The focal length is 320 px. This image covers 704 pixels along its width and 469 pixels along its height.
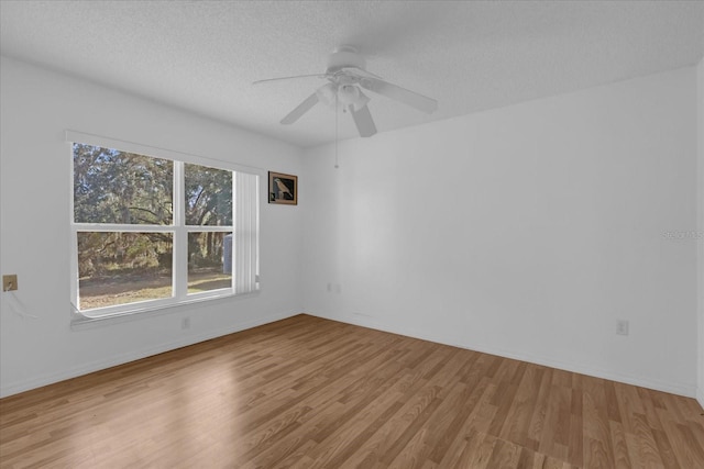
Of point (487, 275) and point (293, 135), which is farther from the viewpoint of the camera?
point (293, 135)

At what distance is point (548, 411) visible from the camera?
7.29 feet

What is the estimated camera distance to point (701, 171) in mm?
2338

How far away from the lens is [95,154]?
9.37 ft

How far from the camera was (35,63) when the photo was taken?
7.98 feet

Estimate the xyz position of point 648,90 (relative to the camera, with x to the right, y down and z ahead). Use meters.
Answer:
(2.37, -1.15, 2.56)

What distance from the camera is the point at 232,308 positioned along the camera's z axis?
392cm

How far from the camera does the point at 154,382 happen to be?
260cm

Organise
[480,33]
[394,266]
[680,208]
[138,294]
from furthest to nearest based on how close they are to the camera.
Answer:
[394,266] > [138,294] > [680,208] > [480,33]

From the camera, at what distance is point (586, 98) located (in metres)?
2.79

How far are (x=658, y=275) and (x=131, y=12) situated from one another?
408 centimetres

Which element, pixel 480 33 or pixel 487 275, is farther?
pixel 487 275

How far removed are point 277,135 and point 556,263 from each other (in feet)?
11.5

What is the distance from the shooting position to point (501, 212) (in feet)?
10.7

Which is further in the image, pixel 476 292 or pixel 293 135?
pixel 293 135

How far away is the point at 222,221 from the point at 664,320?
172 inches

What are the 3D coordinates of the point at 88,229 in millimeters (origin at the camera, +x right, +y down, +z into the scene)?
(-2312, -48, 2814)

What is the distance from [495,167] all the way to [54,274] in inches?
160

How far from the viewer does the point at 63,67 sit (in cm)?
249

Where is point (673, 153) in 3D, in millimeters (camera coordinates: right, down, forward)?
(2489, -630, 2480)

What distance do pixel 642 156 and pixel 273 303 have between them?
13.8 feet

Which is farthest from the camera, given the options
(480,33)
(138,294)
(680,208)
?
(138,294)

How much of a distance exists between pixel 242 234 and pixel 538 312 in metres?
3.41
